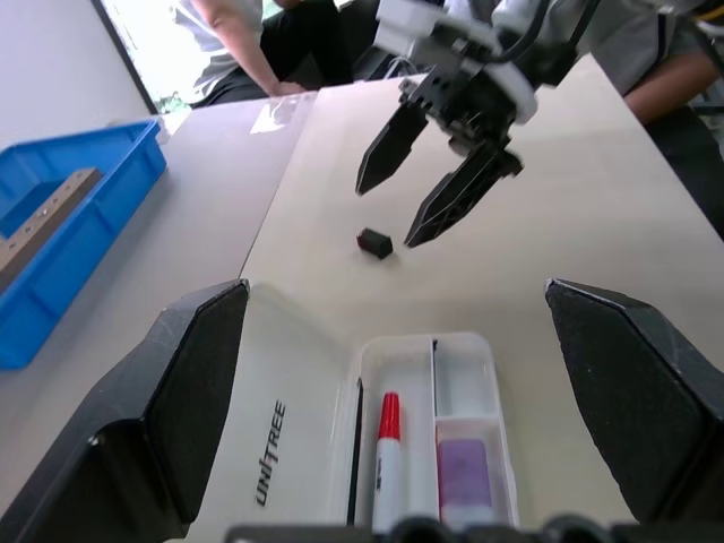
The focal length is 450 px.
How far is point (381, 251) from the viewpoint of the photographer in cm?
37.8

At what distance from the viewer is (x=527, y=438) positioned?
0.25 m

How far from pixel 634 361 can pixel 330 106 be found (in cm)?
63.7

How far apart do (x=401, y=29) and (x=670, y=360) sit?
8.32 inches

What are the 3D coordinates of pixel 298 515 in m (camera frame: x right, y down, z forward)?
(-0.030, 0.117, 0.217)

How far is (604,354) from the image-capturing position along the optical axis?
0.266ft

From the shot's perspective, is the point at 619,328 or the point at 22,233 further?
the point at 22,233

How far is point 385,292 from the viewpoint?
35.2 cm

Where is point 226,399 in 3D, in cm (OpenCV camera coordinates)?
(-2.6, 2.4, 8.7)

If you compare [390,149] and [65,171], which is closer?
[390,149]

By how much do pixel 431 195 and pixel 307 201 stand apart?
0.741 feet

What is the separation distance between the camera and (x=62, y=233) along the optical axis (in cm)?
41.3

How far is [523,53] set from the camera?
247mm

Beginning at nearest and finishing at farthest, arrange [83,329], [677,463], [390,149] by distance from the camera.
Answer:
[677,463]
[390,149]
[83,329]

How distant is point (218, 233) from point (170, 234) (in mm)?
61

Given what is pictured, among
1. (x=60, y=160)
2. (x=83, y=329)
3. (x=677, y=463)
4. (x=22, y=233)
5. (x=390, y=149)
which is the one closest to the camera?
(x=677, y=463)

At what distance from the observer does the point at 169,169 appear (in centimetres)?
60.6

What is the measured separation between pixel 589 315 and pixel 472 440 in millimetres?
181

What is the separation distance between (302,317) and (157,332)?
0.702 feet

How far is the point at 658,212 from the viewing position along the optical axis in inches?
13.91

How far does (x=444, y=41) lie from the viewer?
22.9cm

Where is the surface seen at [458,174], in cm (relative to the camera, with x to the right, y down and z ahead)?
(5.8, -5.9, 26.3)

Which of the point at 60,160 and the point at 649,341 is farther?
the point at 60,160
